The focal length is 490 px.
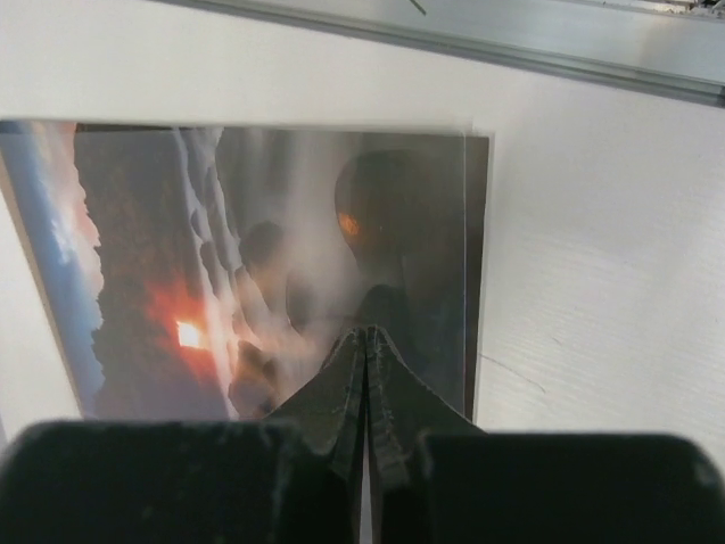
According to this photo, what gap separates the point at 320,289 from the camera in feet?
0.953

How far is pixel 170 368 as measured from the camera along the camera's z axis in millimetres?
395

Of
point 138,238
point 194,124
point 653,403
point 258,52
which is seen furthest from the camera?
point 138,238

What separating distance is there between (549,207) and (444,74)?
0.074m

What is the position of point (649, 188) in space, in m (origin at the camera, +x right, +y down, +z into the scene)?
(0.114, -0.033, 0.191)

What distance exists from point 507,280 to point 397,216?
0.062 m

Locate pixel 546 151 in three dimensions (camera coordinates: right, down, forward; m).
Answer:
(0.078, -0.051, 0.206)

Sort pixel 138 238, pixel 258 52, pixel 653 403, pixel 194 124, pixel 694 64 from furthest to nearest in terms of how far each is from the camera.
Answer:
pixel 138 238 → pixel 194 124 → pixel 258 52 → pixel 653 403 → pixel 694 64

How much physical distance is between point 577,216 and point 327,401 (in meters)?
0.162

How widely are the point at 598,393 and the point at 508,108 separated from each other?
139 millimetres

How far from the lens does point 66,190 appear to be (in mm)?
378

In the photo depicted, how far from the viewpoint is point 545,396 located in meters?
0.245

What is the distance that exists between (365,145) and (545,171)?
87mm

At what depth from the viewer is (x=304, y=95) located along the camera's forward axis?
0.252m

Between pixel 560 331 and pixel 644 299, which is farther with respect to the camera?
pixel 560 331

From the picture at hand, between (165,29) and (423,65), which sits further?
(165,29)

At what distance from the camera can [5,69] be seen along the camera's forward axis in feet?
1.192

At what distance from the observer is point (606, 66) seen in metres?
0.202

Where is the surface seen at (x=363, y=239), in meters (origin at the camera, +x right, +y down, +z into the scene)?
(0.001, -0.017, 0.263)

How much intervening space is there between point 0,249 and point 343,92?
405mm

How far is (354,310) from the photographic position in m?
0.283

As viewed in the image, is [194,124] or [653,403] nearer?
[653,403]

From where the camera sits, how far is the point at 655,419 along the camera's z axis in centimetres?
22.2
